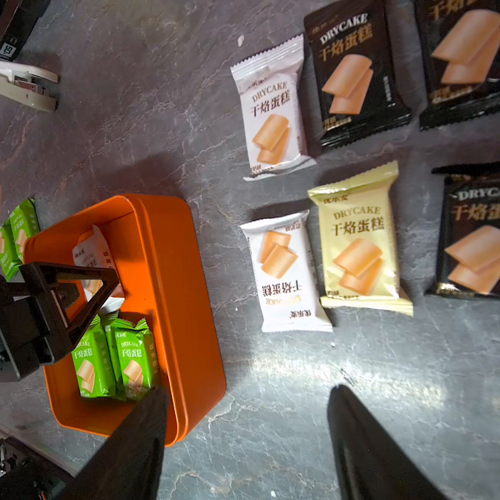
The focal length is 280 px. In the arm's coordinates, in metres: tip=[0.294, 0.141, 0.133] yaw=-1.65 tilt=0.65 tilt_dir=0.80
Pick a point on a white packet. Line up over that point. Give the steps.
White packet: at (292, 309)
Where the gripper would land: (334, 310)
Gap right in the image ≈ -0.026 m
Gap up in the image ≈ 0.000 m
Image right, in the arm's axes = (cos(yaw), sin(yaw)) = (cos(-1.65), sin(-1.65)) = (-0.079, -0.997)
Image up, in the arm's axes = (-sin(yaw), cos(yaw)) = (0.997, -0.079)
Move = gap right × image right + gap up × image up = -0.026 × (-0.079, -0.997) + 0.000 × (0.997, -0.079) = (0.002, 0.026) m
New position = tip + move = (0.294, 0.141) + (0.002, 0.026) = (0.296, 0.167) m
Length of the move = √(0.002² + 0.026²) = 0.026 m
Already lined up (within 0.02 m)? 0.026 ≥ 0.02, so no
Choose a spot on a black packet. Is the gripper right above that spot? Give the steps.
Black packet: at (347, 26)
Where the gripper would land: (334, 310)
Gap right in the image ≈ 0.009 m
Gap up in the image ≈ 0.169 m
Image right, in the arm's axes = (cos(yaw), sin(yaw)) = (cos(-1.65), sin(-1.65)) = (-0.079, -0.997)
Image up, in the arm's axes = (-sin(yaw), cos(yaw)) = (0.997, -0.079)
Move = gap right × image right + gap up × image up = 0.009 × (-0.079, -0.997) + 0.169 × (0.997, -0.079) = (0.168, -0.022) m
New position = tip + move = (0.294, 0.141) + (0.168, -0.022) = (0.462, 0.119) m
Length of the move = √(0.168² + (-0.022)²) = 0.169 m
Lined up (within 0.02 m)? 0.169 ≥ 0.02, so no
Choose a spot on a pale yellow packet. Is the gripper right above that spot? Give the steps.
Pale yellow packet: at (353, 202)
Where the gripper would land: (334, 310)
Gap right in the image ≈ 0.014 m
Gap up in the image ≈ 0.071 m
Image right, in the arm's axes = (cos(yaw), sin(yaw)) = (cos(-1.65), sin(-1.65)) = (-0.079, -0.997)
Image up, in the arm's axes = (-sin(yaw), cos(yaw)) = (0.997, -0.079)
Move = gap right × image right + gap up × image up = 0.014 × (-0.079, -0.997) + 0.071 × (0.997, -0.079) = (0.070, -0.020) m
New position = tip + move = (0.294, 0.141) + (0.070, -0.020) = (0.364, 0.121) m
Length of the move = √(0.070² + (-0.020)²) = 0.073 m
Lined up (within 0.02 m)? 0.073 ≥ 0.02, so no
